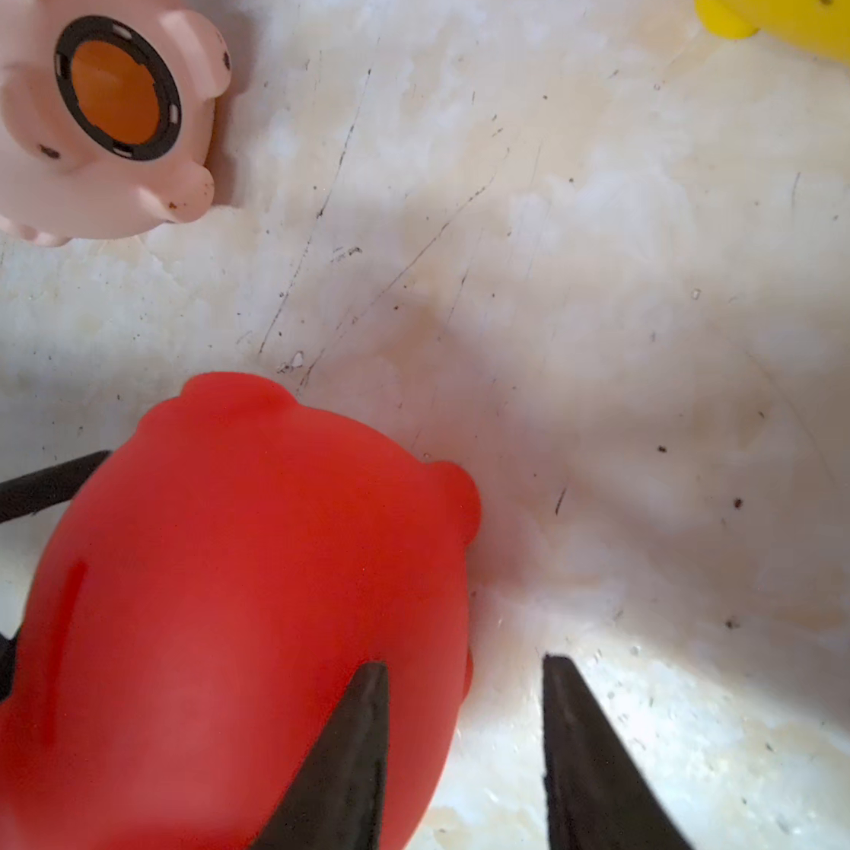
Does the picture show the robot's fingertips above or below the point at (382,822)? In the picture, the robot's fingertips are above the point at (382,822).
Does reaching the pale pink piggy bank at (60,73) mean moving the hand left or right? Left.
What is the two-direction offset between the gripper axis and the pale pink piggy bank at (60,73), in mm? The gripper should go 140 mm to the left and 107 mm up.
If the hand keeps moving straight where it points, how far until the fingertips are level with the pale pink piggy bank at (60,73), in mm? I'd say 144 mm.
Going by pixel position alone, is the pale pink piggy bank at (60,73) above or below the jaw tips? The pale pink piggy bank at (60,73) appears above the jaw tips in the photo.
